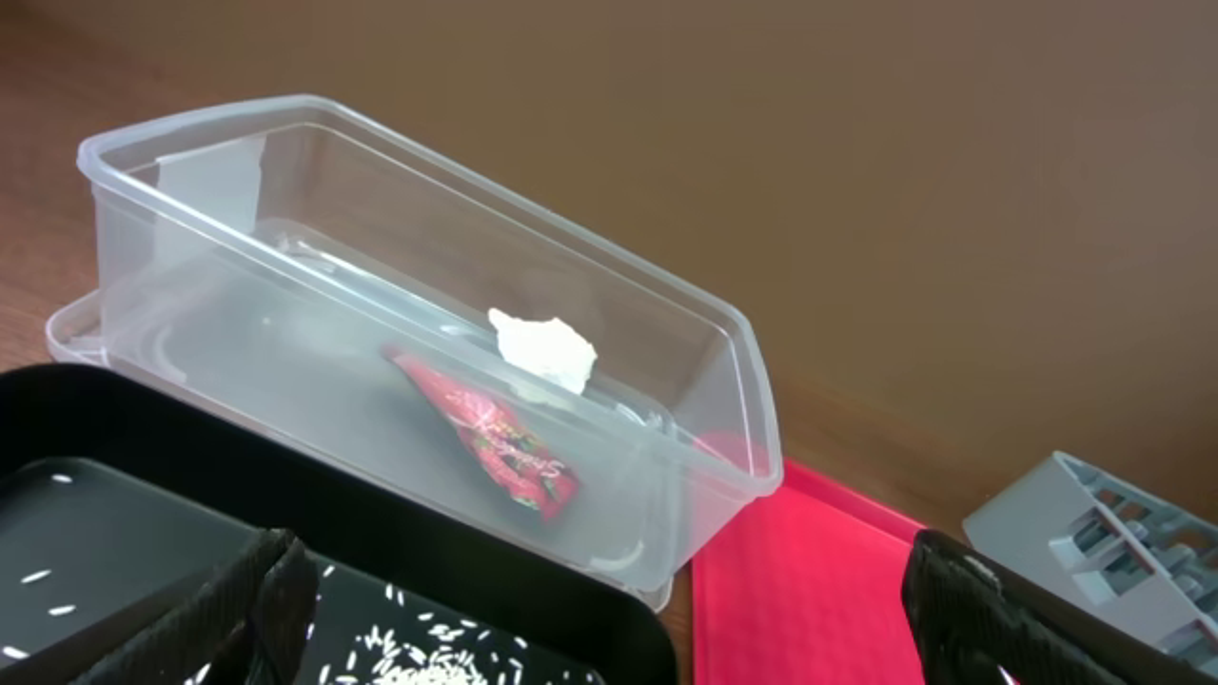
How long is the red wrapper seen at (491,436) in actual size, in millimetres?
98 millimetres
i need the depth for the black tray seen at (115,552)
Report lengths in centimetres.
21.9 centimetres
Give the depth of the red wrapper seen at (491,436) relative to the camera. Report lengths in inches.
10.8 inches
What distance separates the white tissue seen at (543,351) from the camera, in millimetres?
376 millimetres
